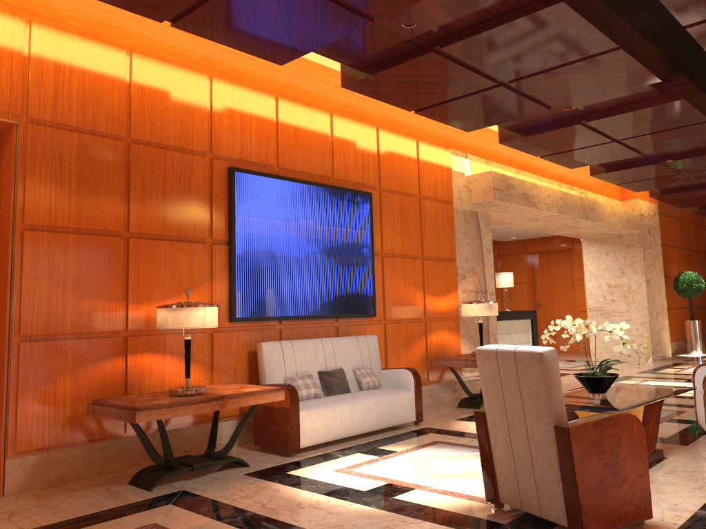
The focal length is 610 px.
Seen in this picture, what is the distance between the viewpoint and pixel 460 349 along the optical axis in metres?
8.29

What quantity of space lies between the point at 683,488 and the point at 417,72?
376 centimetres

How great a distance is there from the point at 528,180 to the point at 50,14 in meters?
7.79

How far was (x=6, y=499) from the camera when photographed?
412 cm

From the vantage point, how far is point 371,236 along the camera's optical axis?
23.3 ft

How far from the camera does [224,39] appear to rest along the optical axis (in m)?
4.67

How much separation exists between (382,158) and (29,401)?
4653mm

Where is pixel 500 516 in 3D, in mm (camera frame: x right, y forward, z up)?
(839, 3466, -1568)

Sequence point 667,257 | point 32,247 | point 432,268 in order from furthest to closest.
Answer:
point 667,257, point 432,268, point 32,247

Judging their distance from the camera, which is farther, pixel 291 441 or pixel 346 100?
pixel 346 100

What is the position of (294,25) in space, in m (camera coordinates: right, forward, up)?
(-0.43, 4.47, 1.58)

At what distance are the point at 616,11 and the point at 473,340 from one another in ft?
15.0

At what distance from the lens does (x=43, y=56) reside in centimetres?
464

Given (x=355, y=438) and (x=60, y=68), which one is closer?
(x=60, y=68)

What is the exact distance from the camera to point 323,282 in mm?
6460

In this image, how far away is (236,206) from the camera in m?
5.75

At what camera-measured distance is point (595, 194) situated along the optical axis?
12.5 m

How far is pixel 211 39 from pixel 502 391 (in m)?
3.30

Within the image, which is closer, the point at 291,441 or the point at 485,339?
the point at 291,441

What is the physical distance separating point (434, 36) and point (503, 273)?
8.85 meters

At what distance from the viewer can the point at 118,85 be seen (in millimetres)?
5065

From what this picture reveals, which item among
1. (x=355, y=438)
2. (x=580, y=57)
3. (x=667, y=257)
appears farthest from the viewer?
(x=667, y=257)

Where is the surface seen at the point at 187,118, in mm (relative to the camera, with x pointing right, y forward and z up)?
(-1496, 5511, 1101)
